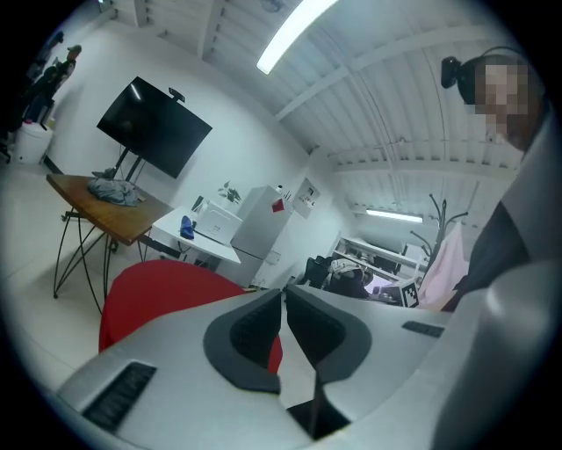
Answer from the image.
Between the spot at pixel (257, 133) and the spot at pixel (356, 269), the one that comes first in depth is the spot at pixel (356, 269).
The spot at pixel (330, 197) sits 262cm from the camera.
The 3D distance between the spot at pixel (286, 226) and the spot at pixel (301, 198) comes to 55cm.
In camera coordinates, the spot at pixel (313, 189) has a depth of 231cm.
